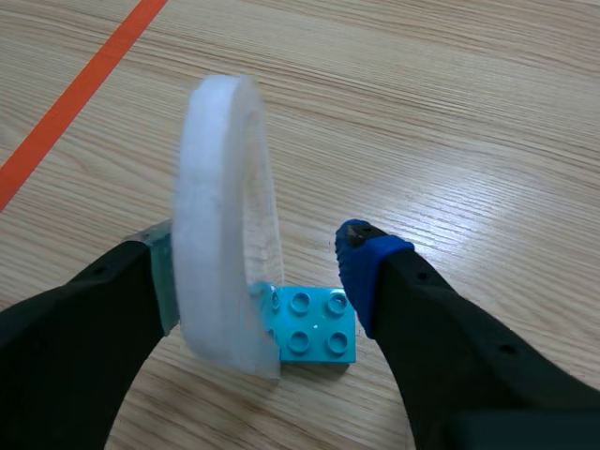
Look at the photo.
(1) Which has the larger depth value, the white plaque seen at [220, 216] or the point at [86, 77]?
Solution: the point at [86, 77]
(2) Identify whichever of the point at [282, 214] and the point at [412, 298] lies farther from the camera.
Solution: the point at [282, 214]
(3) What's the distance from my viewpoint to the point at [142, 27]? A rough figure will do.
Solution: approx. 11 inches
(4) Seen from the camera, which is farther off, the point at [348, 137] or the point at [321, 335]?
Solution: the point at [348, 137]
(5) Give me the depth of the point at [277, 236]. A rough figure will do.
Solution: approx. 8 inches
